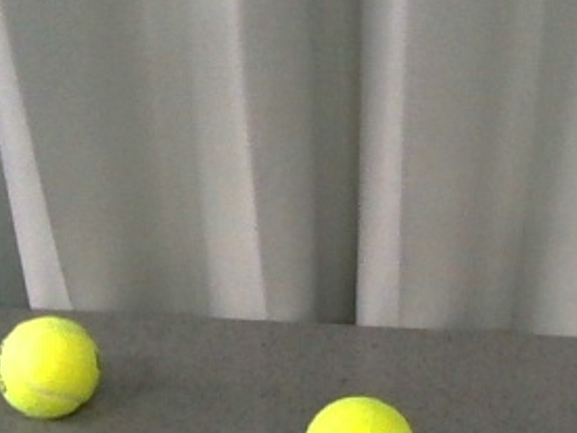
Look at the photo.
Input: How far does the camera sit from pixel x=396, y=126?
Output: around 611 millimetres
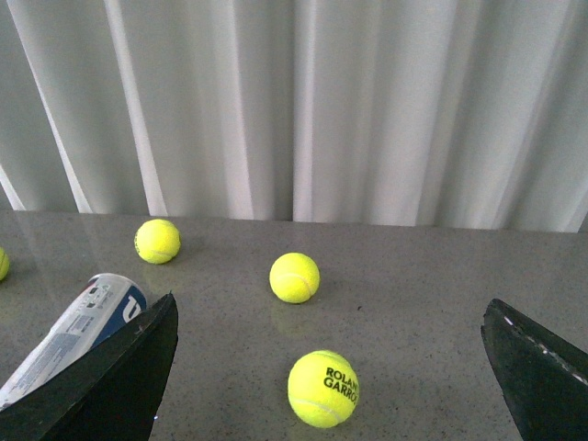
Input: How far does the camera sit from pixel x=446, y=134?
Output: around 625 millimetres
